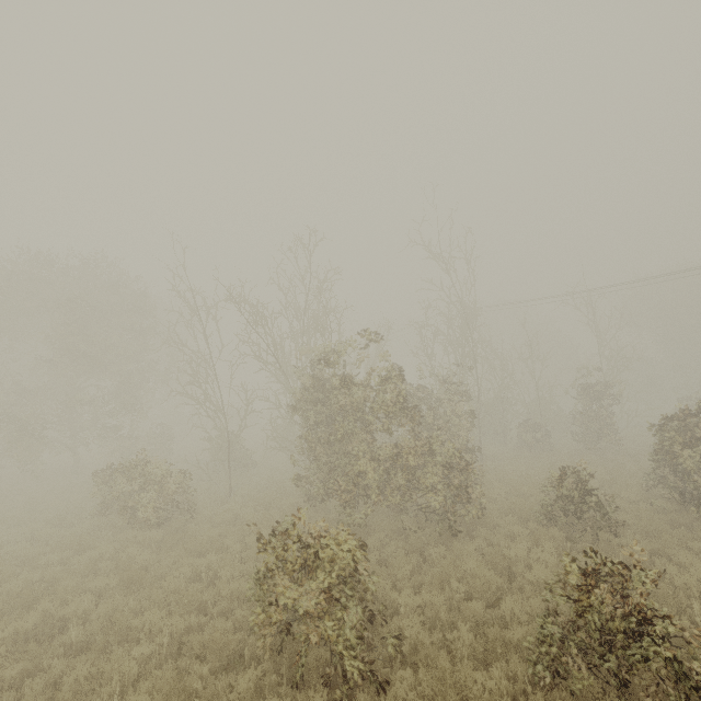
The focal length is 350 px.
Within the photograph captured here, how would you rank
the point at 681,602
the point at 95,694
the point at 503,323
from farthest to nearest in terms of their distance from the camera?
the point at 503,323 > the point at 681,602 > the point at 95,694

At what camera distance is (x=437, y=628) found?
6.96 meters

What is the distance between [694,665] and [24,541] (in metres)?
16.5

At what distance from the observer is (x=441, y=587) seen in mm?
7750

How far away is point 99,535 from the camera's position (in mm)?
12266

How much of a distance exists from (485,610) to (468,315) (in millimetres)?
16311

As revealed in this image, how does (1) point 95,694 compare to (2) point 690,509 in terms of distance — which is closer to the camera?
(1) point 95,694

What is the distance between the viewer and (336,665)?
17.2 feet

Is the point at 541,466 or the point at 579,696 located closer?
the point at 579,696

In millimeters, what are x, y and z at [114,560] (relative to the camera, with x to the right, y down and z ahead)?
(-7024, 6242, 10430)

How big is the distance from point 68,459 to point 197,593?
30349 millimetres

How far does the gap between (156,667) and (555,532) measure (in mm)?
9835

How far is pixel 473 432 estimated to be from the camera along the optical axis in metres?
18.9

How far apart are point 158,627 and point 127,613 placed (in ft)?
4.55

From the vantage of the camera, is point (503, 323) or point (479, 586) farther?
point (503, 323)

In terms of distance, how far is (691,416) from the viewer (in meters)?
11.1

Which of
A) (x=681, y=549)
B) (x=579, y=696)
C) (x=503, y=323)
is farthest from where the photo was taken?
(x=503, y=323)

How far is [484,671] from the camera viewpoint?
17.7 ft

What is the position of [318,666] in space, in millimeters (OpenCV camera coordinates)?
(-560, 5473, 6070)

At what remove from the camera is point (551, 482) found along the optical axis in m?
11.0

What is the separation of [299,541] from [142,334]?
21.7m

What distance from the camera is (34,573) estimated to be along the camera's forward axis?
9633 millimetres

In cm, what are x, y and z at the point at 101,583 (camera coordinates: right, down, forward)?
(-606, 566, 852)
